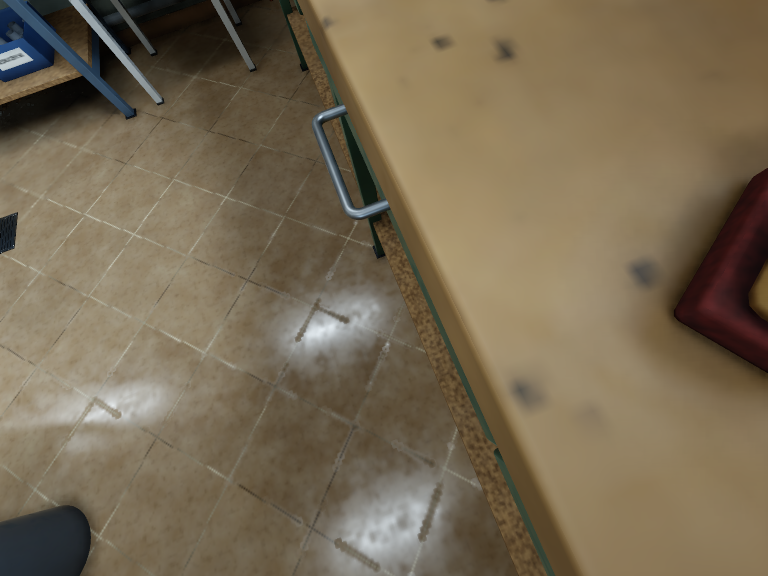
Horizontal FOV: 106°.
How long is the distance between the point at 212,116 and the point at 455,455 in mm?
1787

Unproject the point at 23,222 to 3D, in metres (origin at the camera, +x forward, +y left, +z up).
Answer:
(1.324, 1.637, 0.297)

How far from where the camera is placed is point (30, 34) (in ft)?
4.06

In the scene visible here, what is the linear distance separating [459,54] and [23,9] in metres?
1.88

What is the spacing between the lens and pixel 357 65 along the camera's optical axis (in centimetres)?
13.1

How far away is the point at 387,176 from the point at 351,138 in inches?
20.91

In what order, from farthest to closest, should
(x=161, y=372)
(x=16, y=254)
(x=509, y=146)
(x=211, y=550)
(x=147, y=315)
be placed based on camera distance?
(x=16, y=254)
(x=147, y=315)
(x=161, y=372)
(x=211, y=550)
(x=509, y=146)

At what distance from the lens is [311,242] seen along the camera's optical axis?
1142 mm

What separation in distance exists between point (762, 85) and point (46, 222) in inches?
81.02

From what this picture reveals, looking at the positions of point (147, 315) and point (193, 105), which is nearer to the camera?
point (147, 315)

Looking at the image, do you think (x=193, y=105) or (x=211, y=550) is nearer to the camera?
(x=211, y=550)

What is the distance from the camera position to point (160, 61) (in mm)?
1606

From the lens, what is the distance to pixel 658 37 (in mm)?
118

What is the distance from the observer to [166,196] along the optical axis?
129.0 centimetres

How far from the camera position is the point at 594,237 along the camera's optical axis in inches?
3.69

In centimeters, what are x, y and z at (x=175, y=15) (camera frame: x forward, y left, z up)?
(162.9, 116.5, 152.2)

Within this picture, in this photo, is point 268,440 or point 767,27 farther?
point 268,440

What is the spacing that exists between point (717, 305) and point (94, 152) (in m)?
2.13

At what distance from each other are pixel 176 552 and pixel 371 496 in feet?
1.94

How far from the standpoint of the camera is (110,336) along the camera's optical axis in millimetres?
1096

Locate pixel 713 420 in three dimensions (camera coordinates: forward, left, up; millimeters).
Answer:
(75, -85, -34)

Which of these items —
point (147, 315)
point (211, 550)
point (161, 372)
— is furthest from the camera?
point (147, 315)

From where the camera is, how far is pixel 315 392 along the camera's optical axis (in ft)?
3.14
